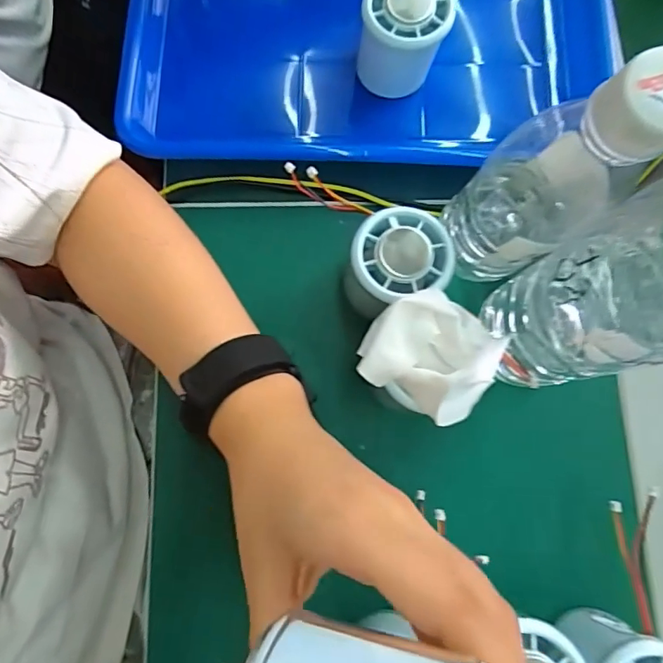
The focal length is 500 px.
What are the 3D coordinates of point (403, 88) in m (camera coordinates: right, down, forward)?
(0.048, -0.167, 0.349)

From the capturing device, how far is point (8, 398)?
0.272 metres

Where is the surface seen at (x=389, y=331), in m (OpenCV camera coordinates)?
(0.028, 0.000, 0.258)

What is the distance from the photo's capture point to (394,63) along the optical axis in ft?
1.079

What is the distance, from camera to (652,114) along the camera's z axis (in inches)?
6.87

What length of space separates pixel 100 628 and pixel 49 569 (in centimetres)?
7.9

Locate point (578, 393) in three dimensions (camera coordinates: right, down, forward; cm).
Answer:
(14.2, 3.6, 30.8)

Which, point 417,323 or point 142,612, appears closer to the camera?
point 417,323

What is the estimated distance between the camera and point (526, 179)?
0.987 ft

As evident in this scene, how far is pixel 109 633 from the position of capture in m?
0.382

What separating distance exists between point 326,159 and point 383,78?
78 millimetres

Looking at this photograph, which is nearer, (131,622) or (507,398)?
(507,398)

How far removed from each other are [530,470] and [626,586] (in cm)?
7.8

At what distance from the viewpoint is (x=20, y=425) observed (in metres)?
0.292

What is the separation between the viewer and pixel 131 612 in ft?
1.280

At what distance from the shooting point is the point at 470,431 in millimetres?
337

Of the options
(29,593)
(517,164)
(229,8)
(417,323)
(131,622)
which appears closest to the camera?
(417,323)

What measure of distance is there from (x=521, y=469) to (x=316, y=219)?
21.1cm

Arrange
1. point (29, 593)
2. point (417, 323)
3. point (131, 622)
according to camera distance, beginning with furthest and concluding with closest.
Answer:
point (131, 622)
point (29, 593)
point (417, 323)

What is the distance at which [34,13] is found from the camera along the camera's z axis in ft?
1.634

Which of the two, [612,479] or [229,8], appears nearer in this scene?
[612,479]

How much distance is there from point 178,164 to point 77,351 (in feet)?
0.634

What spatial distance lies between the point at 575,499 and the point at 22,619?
0.372 metres
